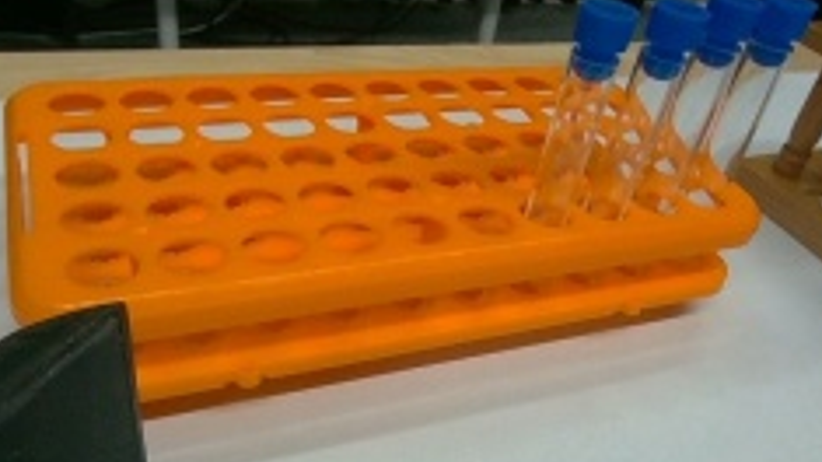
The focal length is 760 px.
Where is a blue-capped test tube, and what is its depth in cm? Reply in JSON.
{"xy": [680, 15], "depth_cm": 21.2}
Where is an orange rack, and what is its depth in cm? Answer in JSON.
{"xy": [285, 208], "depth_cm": 23.0}
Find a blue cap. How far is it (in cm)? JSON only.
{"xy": [606, 15], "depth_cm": 20.6}
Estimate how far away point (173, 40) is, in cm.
162.3
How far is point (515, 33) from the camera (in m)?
2.23
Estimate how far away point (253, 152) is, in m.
0.25
